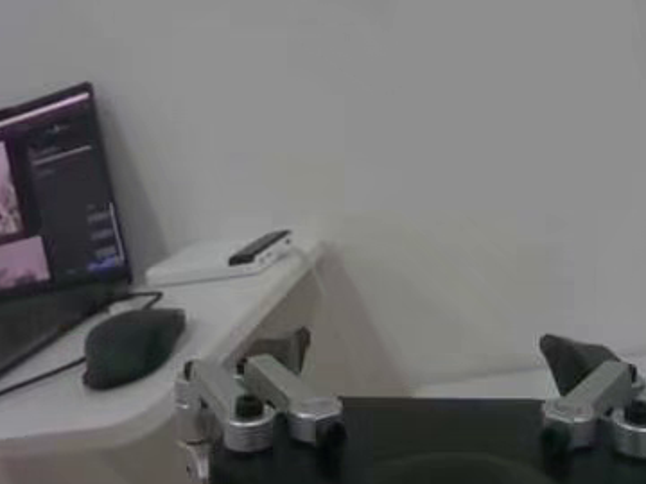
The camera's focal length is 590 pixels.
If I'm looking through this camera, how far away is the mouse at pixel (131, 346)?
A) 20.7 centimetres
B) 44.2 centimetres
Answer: B) 44.2 centimetres
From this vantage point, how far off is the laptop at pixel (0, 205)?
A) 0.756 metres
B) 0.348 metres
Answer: A) 0.756 metres
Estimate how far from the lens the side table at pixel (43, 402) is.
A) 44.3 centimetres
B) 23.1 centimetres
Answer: A) 44.3 centimetres
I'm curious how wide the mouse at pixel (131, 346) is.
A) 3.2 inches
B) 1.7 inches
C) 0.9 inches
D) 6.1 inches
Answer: A) 3.2 inches
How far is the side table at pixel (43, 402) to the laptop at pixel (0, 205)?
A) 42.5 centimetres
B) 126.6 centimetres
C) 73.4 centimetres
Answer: A) 42.5 centimetres
